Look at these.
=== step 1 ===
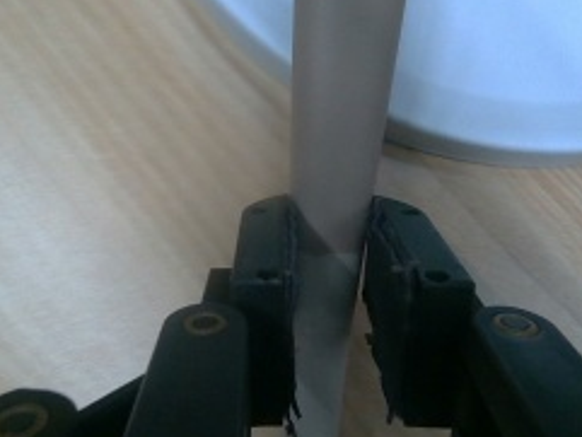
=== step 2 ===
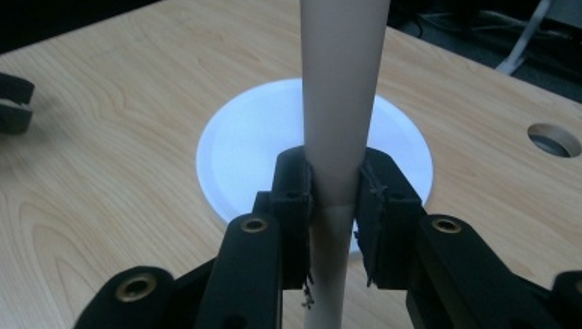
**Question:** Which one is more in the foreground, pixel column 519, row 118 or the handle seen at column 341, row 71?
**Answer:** the handle seen at column 341, row 71

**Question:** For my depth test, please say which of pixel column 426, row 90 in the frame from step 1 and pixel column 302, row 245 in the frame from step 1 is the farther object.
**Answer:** pixel column 426, row 90 in the frame from step 1

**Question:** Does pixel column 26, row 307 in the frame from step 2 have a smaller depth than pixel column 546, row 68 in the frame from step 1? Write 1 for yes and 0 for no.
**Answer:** 0

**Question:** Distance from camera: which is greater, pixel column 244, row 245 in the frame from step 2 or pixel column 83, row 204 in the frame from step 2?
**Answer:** pixel column 83, row 204 in the frame from step 2

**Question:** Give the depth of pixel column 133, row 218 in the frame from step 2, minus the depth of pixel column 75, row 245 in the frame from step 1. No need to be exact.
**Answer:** 13cm

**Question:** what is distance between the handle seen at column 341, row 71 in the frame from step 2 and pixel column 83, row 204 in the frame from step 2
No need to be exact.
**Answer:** 27cm

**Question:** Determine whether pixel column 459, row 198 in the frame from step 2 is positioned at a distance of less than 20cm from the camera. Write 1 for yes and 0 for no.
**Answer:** 0

